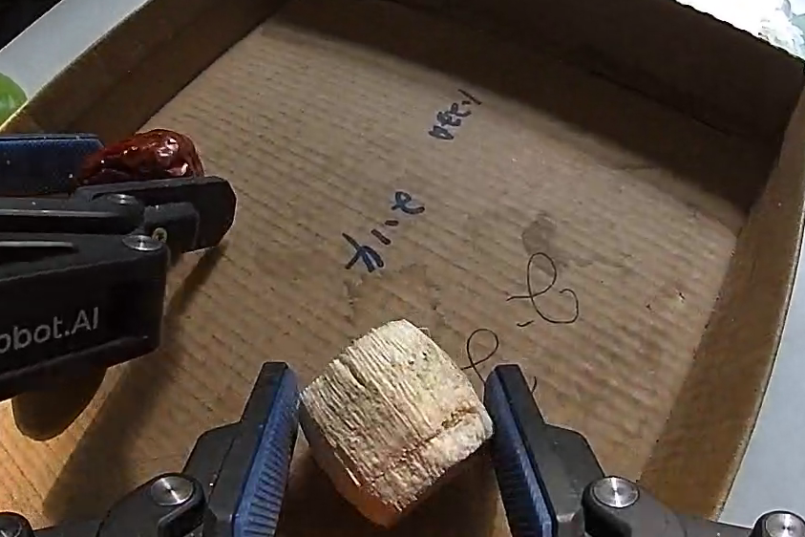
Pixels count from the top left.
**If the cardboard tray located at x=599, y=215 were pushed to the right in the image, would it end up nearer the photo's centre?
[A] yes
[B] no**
[B]

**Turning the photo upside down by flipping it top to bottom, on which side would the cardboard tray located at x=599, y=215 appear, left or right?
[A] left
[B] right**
[B]

